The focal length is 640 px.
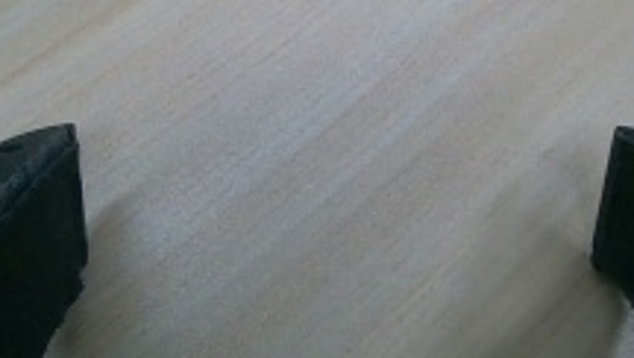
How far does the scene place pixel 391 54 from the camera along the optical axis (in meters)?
0.128

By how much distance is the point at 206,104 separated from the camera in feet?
0.401

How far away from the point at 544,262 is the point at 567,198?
13 mm

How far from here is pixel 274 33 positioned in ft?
0.422

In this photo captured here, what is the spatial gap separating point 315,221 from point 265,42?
0.039 meters

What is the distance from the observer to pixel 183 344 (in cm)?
10.6

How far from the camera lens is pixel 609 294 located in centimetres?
10.9

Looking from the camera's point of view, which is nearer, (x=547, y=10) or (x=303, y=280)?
(x=303, y=280)

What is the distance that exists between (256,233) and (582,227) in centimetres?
5.8

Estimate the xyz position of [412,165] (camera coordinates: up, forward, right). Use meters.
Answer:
(0.003, 0.119, 0.017)

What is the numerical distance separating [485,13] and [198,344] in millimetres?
86

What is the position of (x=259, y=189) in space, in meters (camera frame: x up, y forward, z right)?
(-0.002, 0.116, -0.011)

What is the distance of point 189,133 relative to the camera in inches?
4.72

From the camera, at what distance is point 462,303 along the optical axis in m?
0.110

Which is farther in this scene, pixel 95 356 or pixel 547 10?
pixel 547 10

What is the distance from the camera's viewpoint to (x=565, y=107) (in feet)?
0.409

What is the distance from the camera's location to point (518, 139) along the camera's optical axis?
0.399ft

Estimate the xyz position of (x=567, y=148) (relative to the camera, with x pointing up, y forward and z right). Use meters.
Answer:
(0.006, 0.121, 0.047)

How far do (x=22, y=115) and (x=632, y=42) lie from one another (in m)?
0.123

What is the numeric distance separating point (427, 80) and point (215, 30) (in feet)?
0.144
